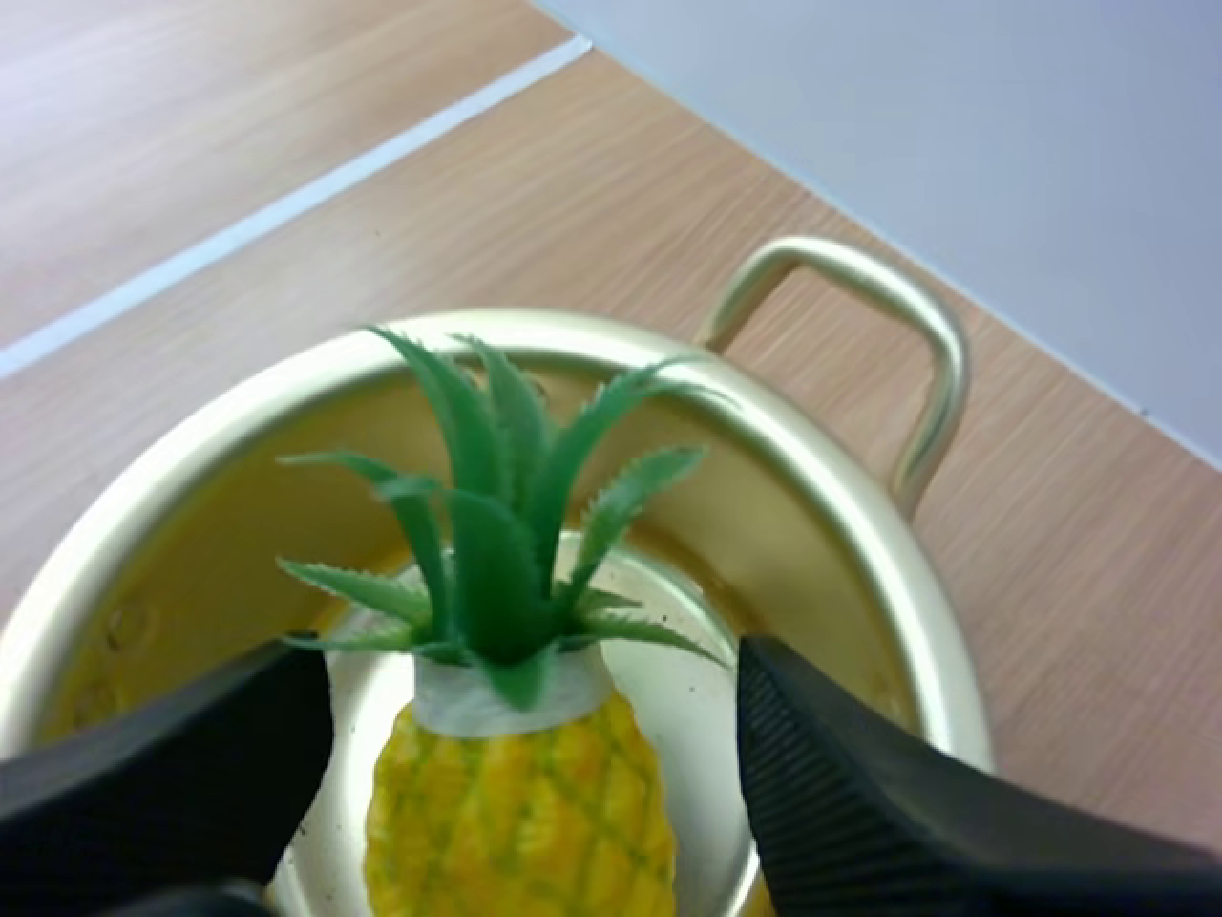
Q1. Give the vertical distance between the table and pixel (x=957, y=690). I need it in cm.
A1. roughly 7.5 cm

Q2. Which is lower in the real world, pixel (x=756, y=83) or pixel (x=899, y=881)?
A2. pixel (x=756, y=83)

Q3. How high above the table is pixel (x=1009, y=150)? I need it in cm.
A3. roughly 3.6 cm

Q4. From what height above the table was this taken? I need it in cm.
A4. roughly 19.3 cm

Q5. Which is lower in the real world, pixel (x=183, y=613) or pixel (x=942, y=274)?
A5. pixel (x=942, y=274)

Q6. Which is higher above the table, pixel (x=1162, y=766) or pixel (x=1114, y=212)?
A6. pixel (x=1114, y=212)

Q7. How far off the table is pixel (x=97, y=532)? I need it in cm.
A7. roughly 7.0 cm

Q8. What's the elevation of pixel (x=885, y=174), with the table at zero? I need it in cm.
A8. roughly 1.6 cm

